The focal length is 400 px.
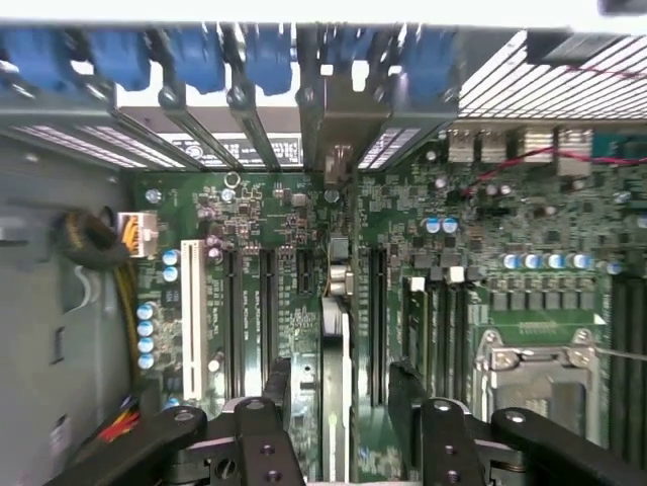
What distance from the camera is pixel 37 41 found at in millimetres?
99

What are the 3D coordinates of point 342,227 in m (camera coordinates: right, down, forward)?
(0.011, -0.012, 0.228)

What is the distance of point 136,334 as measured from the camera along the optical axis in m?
0.222

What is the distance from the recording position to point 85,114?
0.117m

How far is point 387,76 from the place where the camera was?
0.375 feet

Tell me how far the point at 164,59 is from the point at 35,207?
88mm

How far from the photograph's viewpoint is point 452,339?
0.229 meters

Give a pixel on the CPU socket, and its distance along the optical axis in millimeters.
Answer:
(536, 370), 230 millimeters

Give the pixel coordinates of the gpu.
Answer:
[335,334]

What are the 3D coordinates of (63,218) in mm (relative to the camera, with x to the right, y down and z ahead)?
(-109, -12, 165)

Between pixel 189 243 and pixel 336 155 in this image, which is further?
pixel 189 243

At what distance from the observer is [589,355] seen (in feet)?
0.761

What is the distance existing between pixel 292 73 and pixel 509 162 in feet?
0.467

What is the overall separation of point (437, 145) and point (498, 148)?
0.033 meters

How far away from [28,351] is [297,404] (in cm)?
13.5

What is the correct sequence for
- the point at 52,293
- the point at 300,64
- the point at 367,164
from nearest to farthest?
the point at 300,64 < the point at 52,293 < the point at 367,164

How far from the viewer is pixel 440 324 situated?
0.750 feet

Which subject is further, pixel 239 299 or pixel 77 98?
pixel 239 299

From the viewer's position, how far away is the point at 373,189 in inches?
8.95
